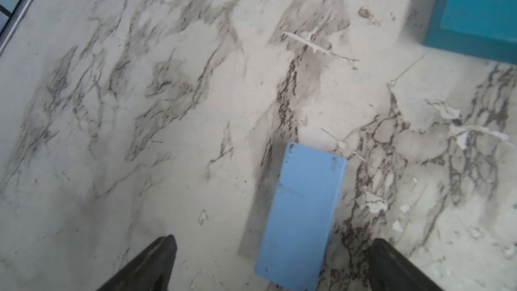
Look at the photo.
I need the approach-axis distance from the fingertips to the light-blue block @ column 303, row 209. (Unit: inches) Still 0.3 inches.
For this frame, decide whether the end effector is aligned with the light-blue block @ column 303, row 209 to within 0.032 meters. Yes.
